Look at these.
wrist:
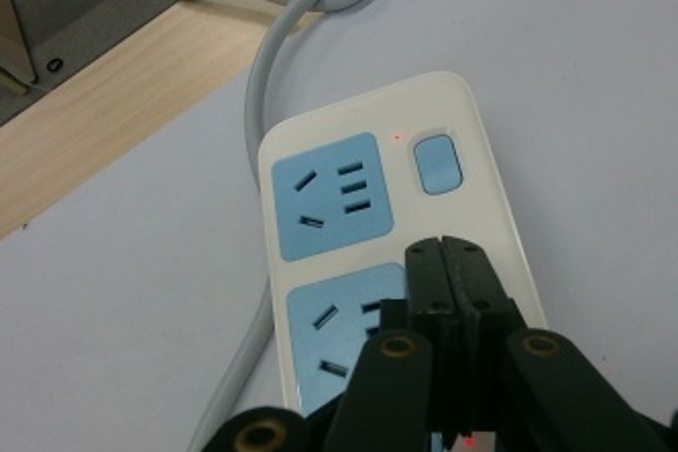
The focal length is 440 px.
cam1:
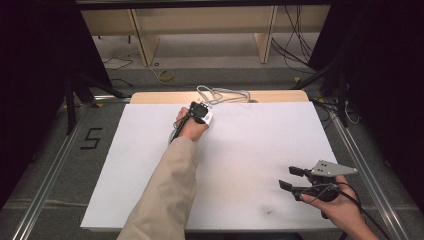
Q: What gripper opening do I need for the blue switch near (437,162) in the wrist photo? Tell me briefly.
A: In reality, the blue switch near (437,162) in the wrist photo is 1.2 cm wide.
